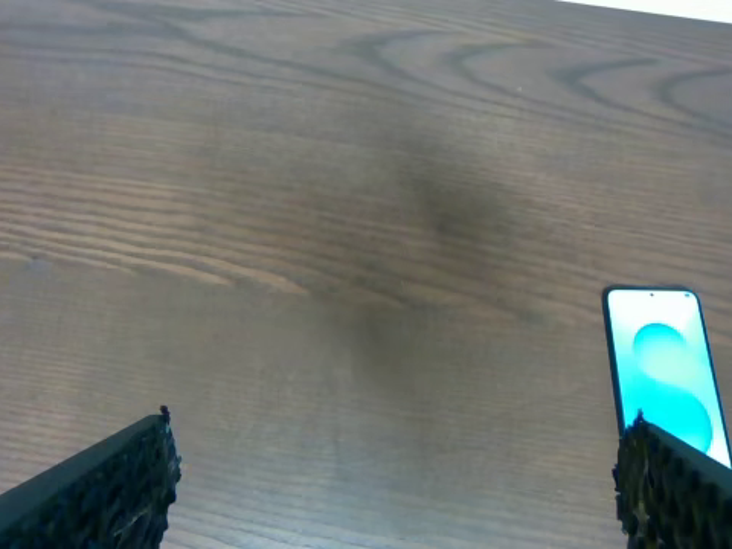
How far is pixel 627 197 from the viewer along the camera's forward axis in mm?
413

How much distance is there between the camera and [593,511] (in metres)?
0.324

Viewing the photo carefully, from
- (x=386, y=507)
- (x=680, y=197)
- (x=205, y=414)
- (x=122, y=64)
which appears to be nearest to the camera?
(x=386, y=507)

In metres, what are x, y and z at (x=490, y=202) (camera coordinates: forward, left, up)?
(0.413, -0.105, 0.061)

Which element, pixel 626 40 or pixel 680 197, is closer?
pixel 680 197

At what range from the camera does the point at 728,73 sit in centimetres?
46.1

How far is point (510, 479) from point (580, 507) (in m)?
0.050

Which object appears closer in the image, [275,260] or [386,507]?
[386,507]

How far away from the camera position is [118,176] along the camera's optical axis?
0.428 meters

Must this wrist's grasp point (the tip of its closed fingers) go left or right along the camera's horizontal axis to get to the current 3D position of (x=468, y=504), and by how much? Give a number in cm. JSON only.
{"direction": "right", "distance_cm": 6.3}

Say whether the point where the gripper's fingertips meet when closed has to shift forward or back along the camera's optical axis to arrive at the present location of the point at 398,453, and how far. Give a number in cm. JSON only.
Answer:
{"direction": "forward", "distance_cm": 24.6}

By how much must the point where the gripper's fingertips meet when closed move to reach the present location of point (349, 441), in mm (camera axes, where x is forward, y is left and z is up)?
(250, 17, -82)

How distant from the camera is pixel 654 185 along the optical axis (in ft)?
1.367

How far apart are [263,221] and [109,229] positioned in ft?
0.399

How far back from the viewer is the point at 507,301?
14.97 inches

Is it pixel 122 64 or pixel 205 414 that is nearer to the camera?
pixel 205 414

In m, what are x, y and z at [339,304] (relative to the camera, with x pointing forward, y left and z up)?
(0.382, 0.020, -0.023)

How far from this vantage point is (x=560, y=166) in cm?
42.5

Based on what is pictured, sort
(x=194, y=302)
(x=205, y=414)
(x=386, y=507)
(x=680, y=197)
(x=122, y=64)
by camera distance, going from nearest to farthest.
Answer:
(x=386, y=507)
(x=205, y=414)
(x=194, y=302)
(x=680, y=197)
(x=122, y=64)

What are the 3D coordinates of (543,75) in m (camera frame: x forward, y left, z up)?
(0.463, -0.171, 0.191)

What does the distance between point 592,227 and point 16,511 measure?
41.6 centimetres

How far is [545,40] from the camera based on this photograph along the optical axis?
479 millimetres

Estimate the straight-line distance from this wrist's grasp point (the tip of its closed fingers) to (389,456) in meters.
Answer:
0.263

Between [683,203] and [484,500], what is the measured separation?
30.2 cm

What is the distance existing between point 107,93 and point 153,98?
4.2 cm

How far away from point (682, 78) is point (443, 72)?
23.7cm

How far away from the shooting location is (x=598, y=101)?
450 millimetres
